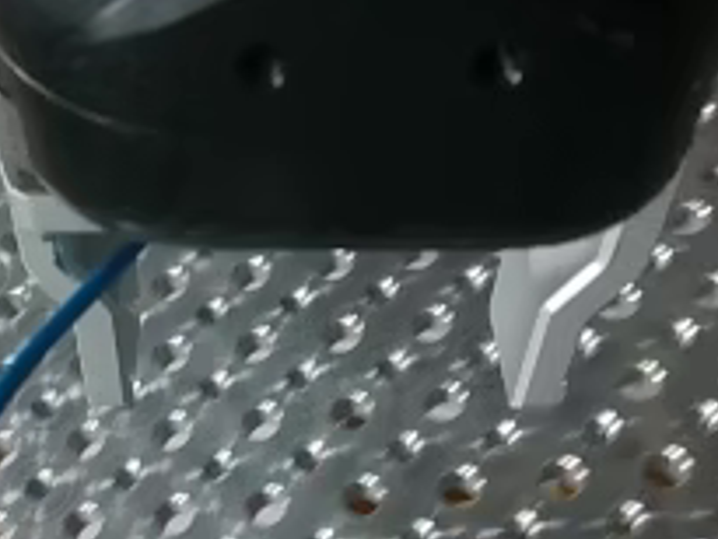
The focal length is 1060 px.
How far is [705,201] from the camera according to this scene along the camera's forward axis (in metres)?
0.252

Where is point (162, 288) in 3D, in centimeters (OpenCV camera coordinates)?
(-4.7, 0.5, 25.1)

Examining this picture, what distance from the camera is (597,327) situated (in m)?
0.235

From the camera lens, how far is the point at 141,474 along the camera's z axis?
8.79 inches

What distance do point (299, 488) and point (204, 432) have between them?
25mm

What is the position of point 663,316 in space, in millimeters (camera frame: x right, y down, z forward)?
(64, 10, 236)

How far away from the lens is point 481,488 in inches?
8.52

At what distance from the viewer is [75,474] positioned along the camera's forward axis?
0.736 ft

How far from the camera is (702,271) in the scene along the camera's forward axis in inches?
9.52

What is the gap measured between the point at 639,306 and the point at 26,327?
14.0 cm

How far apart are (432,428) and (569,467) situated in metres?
0.028

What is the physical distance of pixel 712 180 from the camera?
0.836ft

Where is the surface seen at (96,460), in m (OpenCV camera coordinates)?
(-0.057, 0.042, 0.226)

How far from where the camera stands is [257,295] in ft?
0.811

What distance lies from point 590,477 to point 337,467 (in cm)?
5.0

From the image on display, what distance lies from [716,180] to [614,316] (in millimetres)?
44

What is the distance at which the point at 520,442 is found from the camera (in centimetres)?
22.2

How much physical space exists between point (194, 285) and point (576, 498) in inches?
3.87
